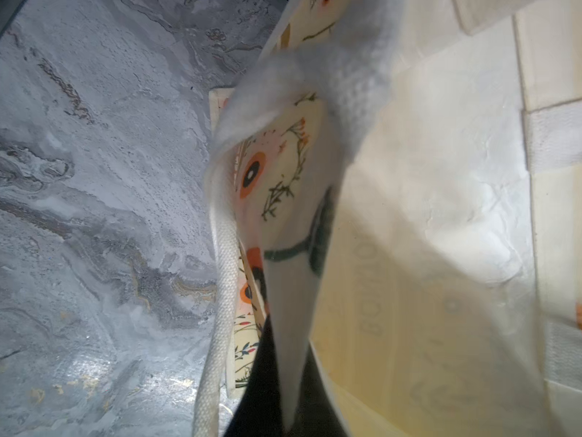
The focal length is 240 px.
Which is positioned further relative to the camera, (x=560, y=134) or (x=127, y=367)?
(x=127, y=367)

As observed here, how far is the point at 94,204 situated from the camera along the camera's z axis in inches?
10.49

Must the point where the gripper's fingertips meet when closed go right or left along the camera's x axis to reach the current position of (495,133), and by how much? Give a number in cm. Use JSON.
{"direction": "right", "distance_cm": 15.5}

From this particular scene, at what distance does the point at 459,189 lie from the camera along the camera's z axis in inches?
8.51

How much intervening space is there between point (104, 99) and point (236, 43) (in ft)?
0.590

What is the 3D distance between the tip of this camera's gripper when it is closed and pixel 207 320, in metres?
0.245

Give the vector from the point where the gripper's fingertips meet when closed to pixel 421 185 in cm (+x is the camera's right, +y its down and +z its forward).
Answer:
(12.3, -7.6, 13.2)

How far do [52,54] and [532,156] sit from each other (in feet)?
1.520

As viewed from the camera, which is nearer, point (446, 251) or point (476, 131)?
point (476, 131)

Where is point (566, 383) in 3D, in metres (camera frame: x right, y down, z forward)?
(0.229, 0.128, 0.213)

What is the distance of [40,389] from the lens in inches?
9.80

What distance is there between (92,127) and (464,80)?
0.359 meters

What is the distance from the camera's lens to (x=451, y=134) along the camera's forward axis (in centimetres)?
19.9

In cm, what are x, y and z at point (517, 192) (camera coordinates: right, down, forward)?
(18.2, -2.0, 19.8)

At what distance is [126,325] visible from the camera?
27.5cm

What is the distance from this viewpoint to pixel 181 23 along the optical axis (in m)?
0.304

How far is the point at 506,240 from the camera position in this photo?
216 millimetres

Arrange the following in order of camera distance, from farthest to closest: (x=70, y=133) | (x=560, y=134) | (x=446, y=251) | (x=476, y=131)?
(x=70, y=133), (x=446, y=251), (x=476, y=131), (x=560, y=134)

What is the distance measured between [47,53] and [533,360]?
55.6 cm

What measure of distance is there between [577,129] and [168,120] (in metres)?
0.364

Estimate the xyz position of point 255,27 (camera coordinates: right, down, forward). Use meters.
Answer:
(-0.051, -0.256, 0.338)

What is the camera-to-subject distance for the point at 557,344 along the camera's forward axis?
0.704ft

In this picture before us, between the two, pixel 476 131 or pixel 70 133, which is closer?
pixel 476 131

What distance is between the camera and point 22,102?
0.247 m

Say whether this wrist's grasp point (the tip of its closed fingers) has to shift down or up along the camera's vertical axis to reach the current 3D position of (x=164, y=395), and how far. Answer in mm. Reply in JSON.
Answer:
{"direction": "down", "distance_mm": 144}

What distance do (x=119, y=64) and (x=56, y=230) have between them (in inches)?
7.45

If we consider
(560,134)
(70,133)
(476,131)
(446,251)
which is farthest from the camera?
(70,133)
